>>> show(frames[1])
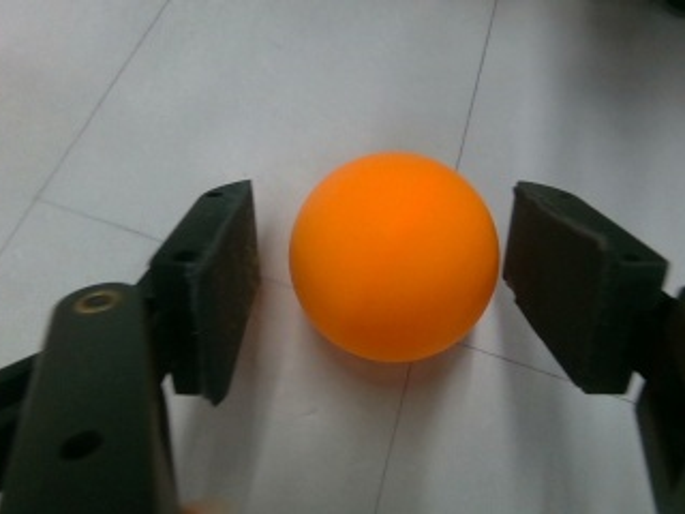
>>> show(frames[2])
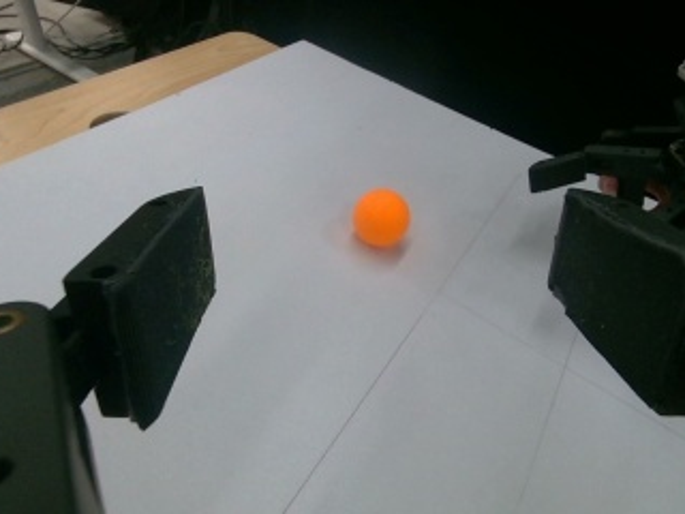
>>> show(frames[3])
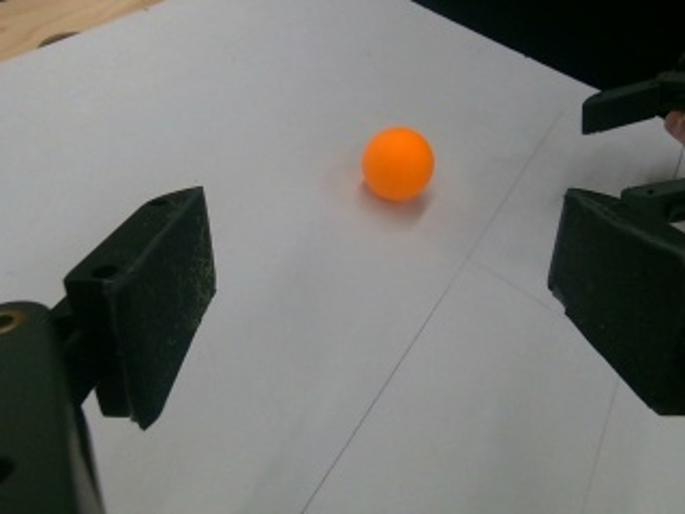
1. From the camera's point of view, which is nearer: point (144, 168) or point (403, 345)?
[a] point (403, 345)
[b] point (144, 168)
a
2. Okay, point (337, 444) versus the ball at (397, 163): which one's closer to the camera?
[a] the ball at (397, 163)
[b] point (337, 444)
b
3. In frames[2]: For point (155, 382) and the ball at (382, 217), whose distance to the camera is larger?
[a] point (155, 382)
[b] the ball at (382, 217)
b
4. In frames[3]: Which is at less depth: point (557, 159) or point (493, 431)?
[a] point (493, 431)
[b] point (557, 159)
a
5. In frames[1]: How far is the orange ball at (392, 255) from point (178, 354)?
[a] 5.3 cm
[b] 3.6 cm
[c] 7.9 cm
b
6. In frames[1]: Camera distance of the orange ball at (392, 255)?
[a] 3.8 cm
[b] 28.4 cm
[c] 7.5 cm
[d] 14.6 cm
c
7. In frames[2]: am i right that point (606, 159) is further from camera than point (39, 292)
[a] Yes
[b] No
a
